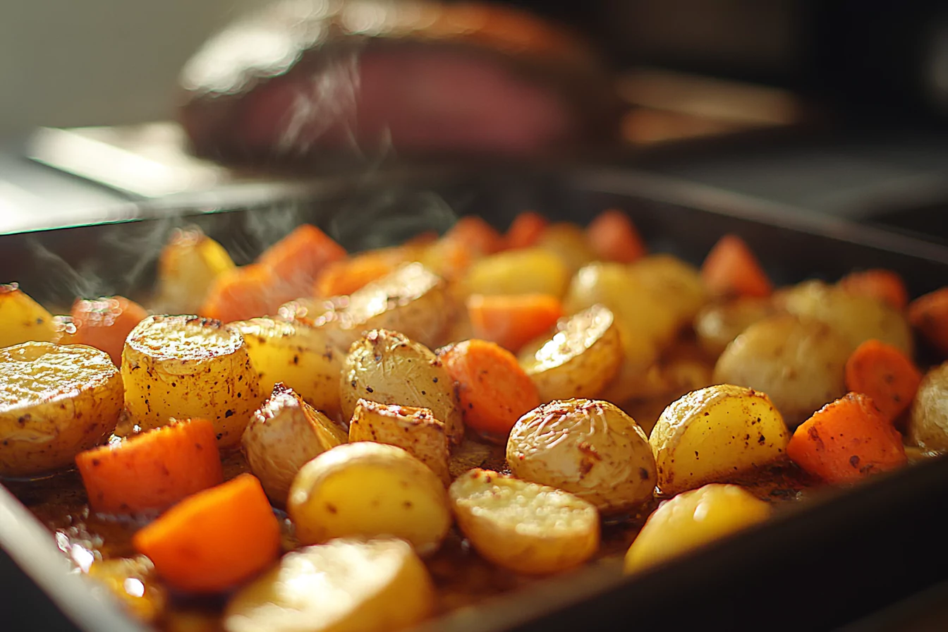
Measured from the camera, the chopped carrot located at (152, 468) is 0.386 m away.
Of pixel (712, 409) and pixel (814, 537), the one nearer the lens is pixel (814, 537).
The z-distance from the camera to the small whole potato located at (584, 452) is 0.395 m.
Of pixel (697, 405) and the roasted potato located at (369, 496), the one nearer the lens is the roasted potato located at (369, 496).
